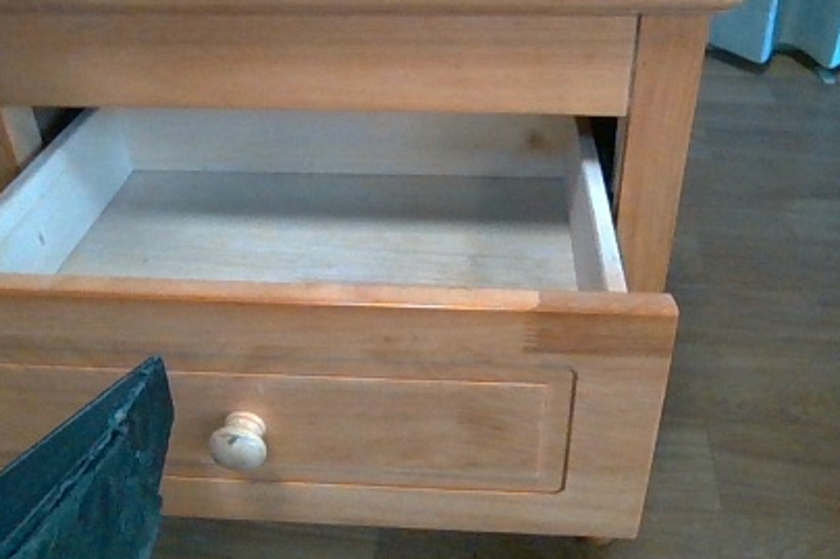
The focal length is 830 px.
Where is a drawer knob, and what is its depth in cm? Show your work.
Pixel: (235, 443)
Edge pixels: (239, 412), (239, 470)
Apparent span = 470 - 412 = 58 px
Actual span ≈ 2.5 cm
Depth = focal length × actual span / apparent span = 830 × 2.5 / 58 = 35.8 cm
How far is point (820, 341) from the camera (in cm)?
89.6
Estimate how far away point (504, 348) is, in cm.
34.2
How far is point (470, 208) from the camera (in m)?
0.58
